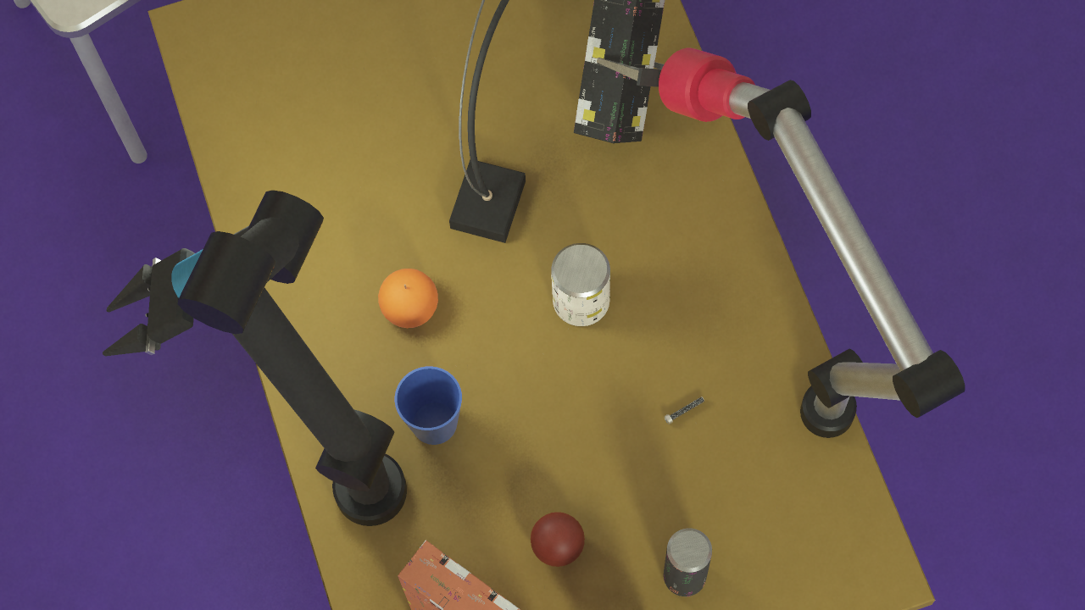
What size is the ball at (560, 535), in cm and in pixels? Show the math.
Real span ≈ 6.5 cm
Opposite edges: (538, 558), (576, 520)
Apparent span = sqrt((576 - 538)^2 + (558 - 520)^2) = 54 px
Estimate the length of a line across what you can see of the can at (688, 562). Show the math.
Real span ≈ 5.0 cm
Opposite edges: (666, 558), (708, 566)
Apparent span = sqrt((708 - 666)^2 + (566 - 558)^2) = 43 px
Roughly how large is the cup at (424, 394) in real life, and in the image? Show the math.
Real span ≈ 9.2 cm
Opposite edges: (407, 373), (454, 430)
Apparent span = sqrt((454 - 407)^2 + (430 - 373)^2) = 74 px
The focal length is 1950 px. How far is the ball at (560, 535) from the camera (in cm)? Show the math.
Depth = focal length * real span / apparent span = 1950 * 6.5 / 54 = 234.7 cm
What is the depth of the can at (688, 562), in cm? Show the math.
Depth = focal length * real span / apparent span = 1950 * 5.0 / 43 = 226.7 cm
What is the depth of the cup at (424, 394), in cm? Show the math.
Depth = focal length * real span / apparent span = 1950 * 9.2 / 74 = 242.4 cm
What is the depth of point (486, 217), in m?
2.55
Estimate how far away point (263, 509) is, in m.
3.07
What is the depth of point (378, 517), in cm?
240.5
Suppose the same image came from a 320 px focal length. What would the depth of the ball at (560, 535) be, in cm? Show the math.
Depth = focal length * real span / apparent span = 320 * 6.5 / 54 = 38.5 cm
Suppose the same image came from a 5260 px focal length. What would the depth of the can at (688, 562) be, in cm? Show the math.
Depth = focal length * real span / apparent span = 5260 * 5.0 / 43 = 611.6 cm
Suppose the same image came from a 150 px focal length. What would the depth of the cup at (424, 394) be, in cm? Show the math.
Depth = focal length * real span / apparent span = 150 * 9.2 / 74 = 18.6 cm
